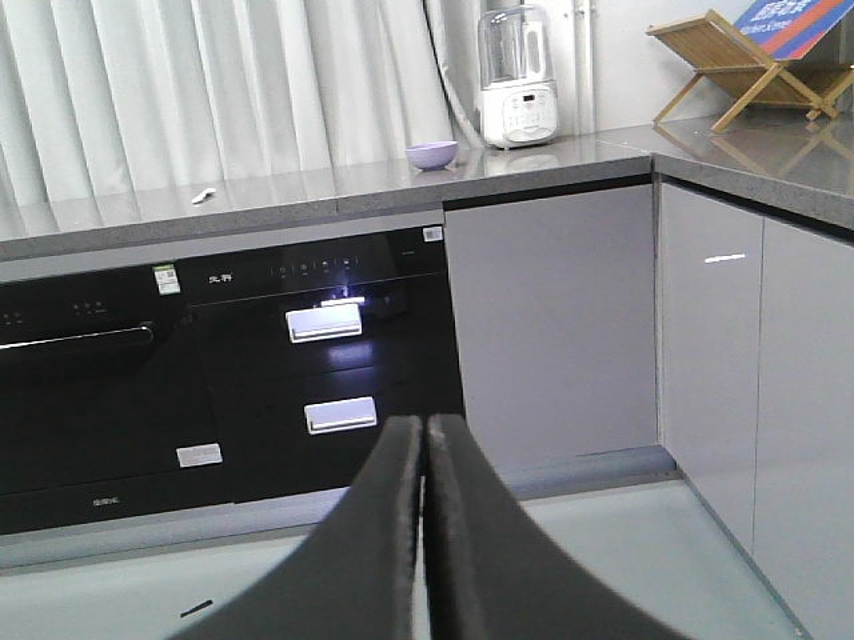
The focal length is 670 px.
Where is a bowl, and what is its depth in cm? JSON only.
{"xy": [430, 156], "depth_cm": 160.3}
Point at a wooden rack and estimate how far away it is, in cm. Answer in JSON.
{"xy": [741, 68], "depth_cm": 162.3}
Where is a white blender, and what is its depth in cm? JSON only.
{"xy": [519, 80], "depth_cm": 181.8}
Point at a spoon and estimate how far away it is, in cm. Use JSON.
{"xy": [204, 196], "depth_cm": 167.0}
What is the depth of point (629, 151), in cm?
152.0
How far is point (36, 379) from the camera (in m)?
1.51
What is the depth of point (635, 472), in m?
1.71
